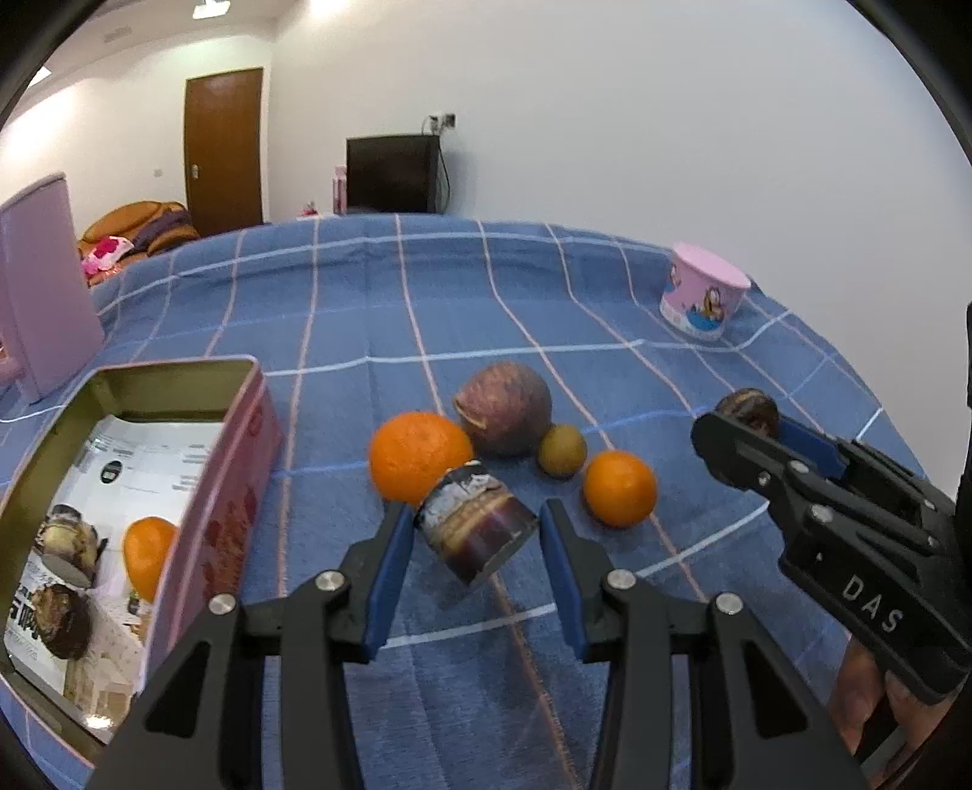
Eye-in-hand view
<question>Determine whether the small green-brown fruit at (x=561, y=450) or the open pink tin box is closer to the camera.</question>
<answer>the open pink tin box</answer>
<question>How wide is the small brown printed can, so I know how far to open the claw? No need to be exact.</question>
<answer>3 cm</answer>
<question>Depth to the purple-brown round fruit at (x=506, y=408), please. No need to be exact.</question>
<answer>17 cm</answer>
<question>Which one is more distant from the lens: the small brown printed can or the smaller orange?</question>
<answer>the smaller orange</answer>
